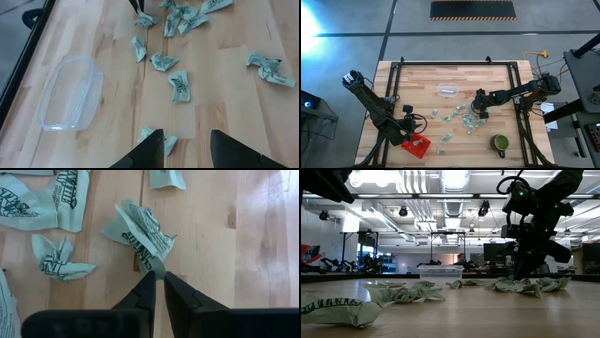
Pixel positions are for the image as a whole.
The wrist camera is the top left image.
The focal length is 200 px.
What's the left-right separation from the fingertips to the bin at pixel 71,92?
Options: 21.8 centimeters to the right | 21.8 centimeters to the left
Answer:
21.8 centimeters to the left
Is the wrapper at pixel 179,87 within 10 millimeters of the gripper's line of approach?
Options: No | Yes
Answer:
No
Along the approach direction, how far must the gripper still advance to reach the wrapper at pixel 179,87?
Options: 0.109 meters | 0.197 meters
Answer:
0.197 meters
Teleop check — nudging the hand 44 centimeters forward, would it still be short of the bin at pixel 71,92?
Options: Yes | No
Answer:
No
